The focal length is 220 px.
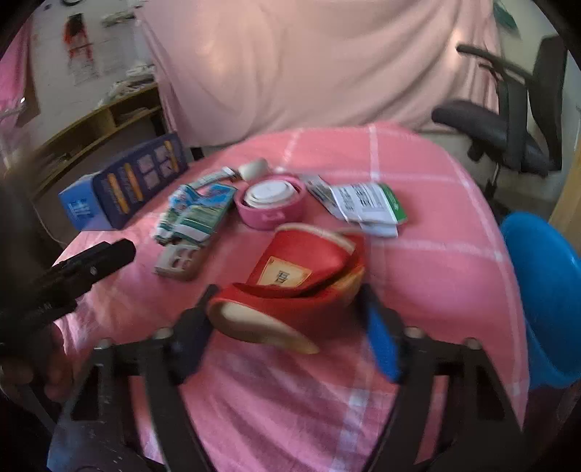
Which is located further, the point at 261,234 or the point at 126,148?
the point at 126,148

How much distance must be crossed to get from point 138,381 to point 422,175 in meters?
0.283

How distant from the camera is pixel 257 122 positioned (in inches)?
42.96

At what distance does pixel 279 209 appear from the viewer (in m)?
0.166

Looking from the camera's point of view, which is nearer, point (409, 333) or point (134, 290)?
point (409, 333)

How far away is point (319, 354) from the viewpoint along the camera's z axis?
0.320 feet

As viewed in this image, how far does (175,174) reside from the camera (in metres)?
0.323

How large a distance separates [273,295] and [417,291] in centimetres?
8.2

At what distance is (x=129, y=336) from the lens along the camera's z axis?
115 millimetres

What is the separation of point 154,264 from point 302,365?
141 mm

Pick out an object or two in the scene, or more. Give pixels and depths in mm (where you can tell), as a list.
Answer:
- white packet (363,205): 144 mm
- pink checked tablecloth (418,261): 121 mm
- blue basin (545,291)
- crushed red paper cup (298,287)

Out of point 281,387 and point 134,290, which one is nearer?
point 281,387

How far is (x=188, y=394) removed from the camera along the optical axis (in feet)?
0.288

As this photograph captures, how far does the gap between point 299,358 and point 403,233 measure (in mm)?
106

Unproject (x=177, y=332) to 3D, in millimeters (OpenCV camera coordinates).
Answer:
(-42, 39, 72)

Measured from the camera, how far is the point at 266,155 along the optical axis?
0.267m

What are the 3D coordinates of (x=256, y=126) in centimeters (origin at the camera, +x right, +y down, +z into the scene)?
(-16.3, -57.3, 110.8)

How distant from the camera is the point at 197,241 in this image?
16.7cm
